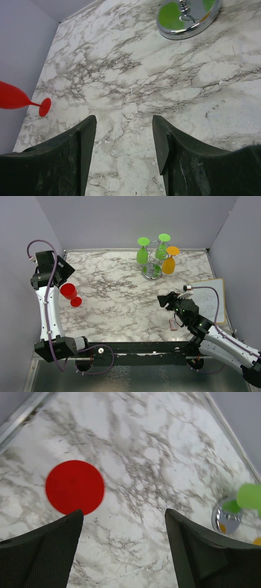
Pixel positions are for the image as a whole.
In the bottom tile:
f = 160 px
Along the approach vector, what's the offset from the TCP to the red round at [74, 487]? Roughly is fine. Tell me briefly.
3 in more.

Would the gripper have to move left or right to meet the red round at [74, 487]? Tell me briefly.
Going by the photo, left.

